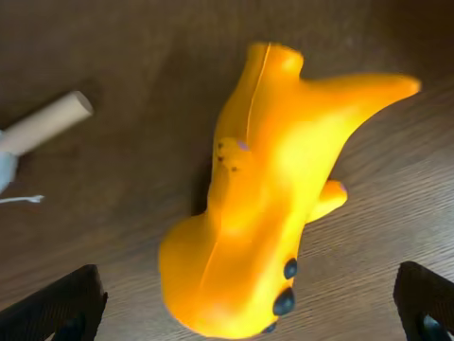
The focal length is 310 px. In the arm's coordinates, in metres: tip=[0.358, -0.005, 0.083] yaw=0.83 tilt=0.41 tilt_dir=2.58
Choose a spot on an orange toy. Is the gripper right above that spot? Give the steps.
Orange toy: at (290, 118)
Going straight down, the gripper lands at: (256, 248)
Offset right in the picture ≈ 0.014 m
Offset up in the picture ≈ 0.053 m
Picture right, in the arm's axes = (cos(yaw), sin(yaw)) = (cos(0.83), sin(0.83)) = (0.675, 0.738)
Picture up, in the arm's axes = (-sin(yaw), cos(yaw)) = (-0.738, 0.675)
Move = offset right × picture right + offset up × picture up = 0.014 × (0.675, 0.738) + 0.053 × (-0.738, 0.675) = (-0.030, 0.046) m
Target = tip + move = (0.358, -0.005) + (-0.030, 0.046) = (0.328, 0.041) m
Distance to move = √((-0.030)² + 0.046²) = 0.055 m
Lined up (within 0.02 m)? 0.055 ≥ 0.02, so no
